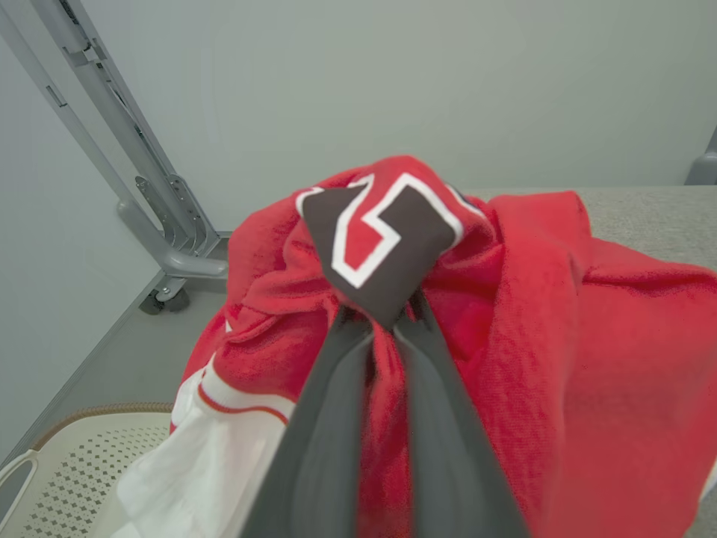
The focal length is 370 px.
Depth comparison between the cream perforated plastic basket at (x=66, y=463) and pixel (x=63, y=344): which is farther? Pixel (x=63, y=344)
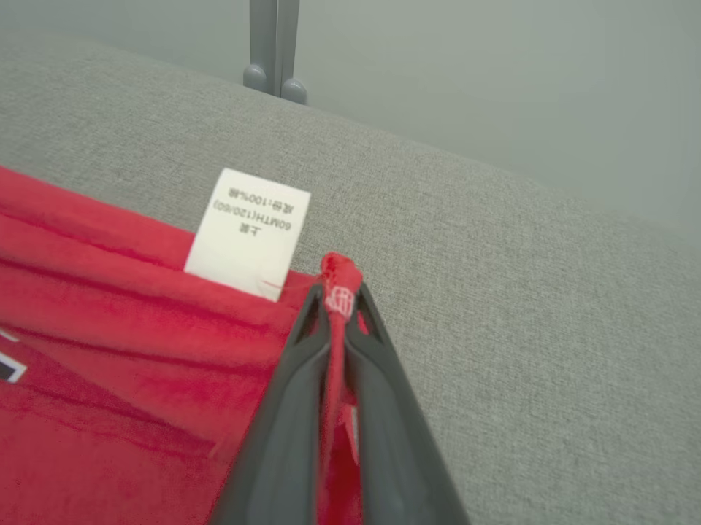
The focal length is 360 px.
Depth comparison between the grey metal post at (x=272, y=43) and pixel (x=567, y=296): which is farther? The grey metal post at (x=272, y=43)
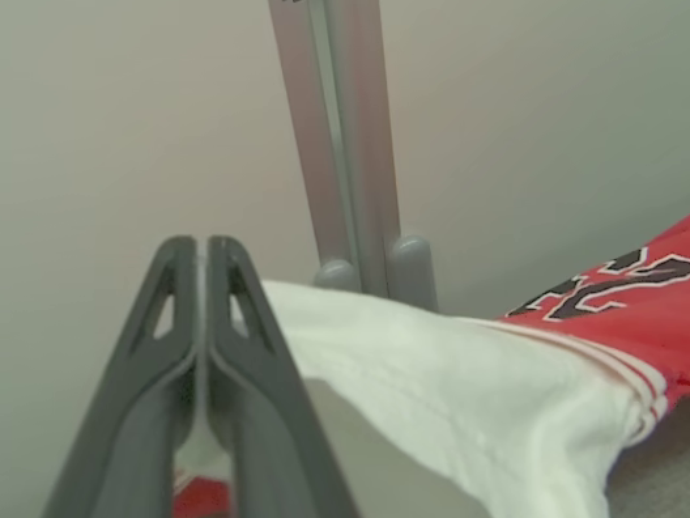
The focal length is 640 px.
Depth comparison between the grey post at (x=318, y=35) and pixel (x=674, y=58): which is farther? Pixel (x=674, y=58)
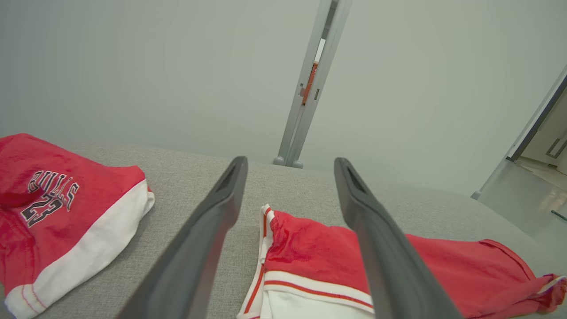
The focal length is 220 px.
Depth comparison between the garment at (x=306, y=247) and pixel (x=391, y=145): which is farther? Pixel (x=391, y=145)
